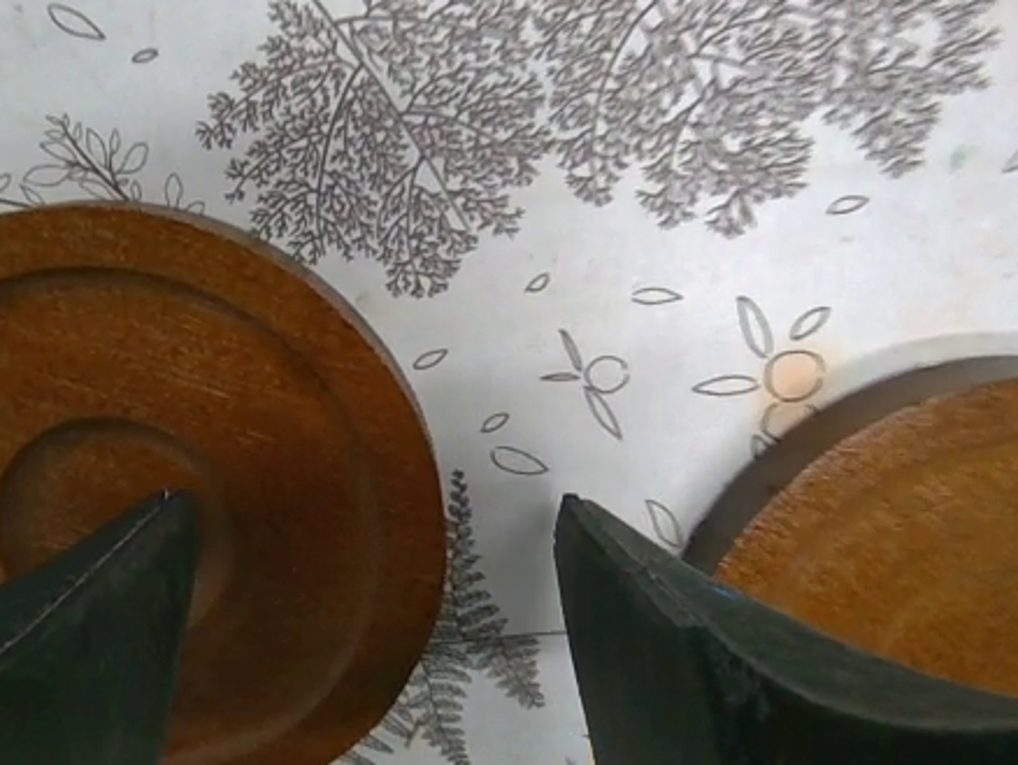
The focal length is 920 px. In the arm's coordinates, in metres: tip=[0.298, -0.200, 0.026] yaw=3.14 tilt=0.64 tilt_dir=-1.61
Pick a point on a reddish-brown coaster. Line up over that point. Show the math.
Reddish-brown coaster: at (963, 540)
Where the gripper would land: (375, 518)
Gap right in the picture ≈ 0.098 m
Gap up in the picture ≈ -0.004 m
Picture right, in the arm's axes = (cos(yaw), sin(yaw)) = (cos(3.14), sin(3.14)) = (-1.000, 0.002)
Picture up, in the arm's axes = (-sin(yaw), cos(yaw)) = (-0.002, -1.000)
Move = gap right × picture right + gap up × picture up = 0.098 × (-1.000, 0.002) + (-0.004) × (-0.002, -1.000) = (-0.098, 0.004) m
Target = tip + move = (0.298, -0.200) + (-0.098, 0.004) = (0.200, -0.196) m
Length of the move = √((-0.098)² + 0.004²) = 0.098 m
Lined up before moving (within 0.02 m)? 0.098 ≥ 0.02, so no
